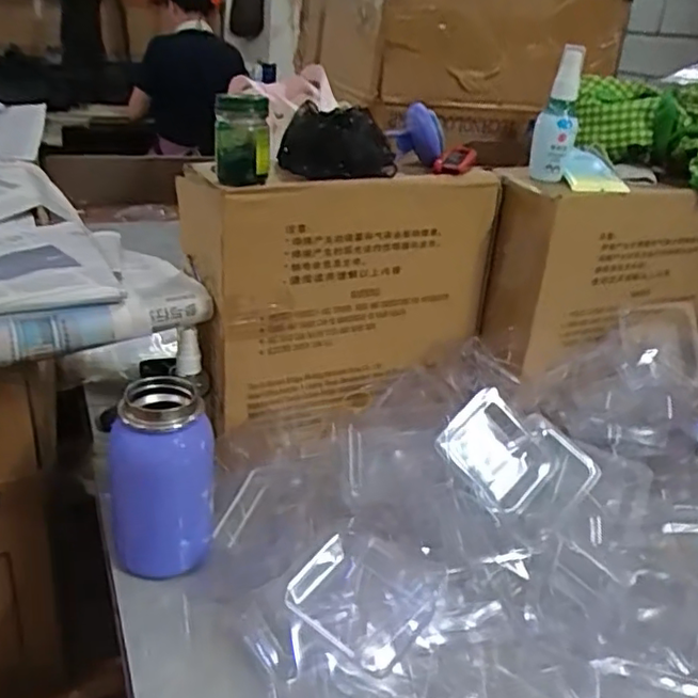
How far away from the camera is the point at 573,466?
22.38 inches

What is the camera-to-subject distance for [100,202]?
153.8cm

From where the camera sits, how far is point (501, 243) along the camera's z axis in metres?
0.69

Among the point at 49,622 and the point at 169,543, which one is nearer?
the point at 169,543

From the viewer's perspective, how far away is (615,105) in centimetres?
73.3

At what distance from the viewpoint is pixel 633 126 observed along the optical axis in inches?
28.35

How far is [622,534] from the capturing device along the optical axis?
54.8 centimetres

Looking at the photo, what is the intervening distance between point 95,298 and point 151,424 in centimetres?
14.0

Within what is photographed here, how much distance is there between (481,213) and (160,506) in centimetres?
39.9

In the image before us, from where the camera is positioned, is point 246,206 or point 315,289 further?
point 315,289

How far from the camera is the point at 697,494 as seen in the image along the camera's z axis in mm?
608

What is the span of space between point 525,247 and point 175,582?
0.44m

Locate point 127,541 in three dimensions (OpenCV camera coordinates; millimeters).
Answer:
(-169, 147, 518)

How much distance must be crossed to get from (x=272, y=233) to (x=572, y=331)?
1.091ft

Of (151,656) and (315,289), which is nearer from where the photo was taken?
(151,656)

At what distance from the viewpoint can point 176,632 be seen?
1.578 feet

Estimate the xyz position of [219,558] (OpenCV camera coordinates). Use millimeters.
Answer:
(-103, 166, 538)

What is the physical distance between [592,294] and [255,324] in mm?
347

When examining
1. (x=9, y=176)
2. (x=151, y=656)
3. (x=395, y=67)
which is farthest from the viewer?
(x=9, y=176)

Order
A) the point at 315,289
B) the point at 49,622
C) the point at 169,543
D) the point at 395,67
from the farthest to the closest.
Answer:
1. the point at 395,67
2. the point at 49,622
3. the point at 315,289
4. the point at 169,543

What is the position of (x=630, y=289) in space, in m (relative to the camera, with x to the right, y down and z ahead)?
(0.298, -0.063, 0.719)

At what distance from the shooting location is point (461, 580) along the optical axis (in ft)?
1.72

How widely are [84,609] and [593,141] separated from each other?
0.99 meters
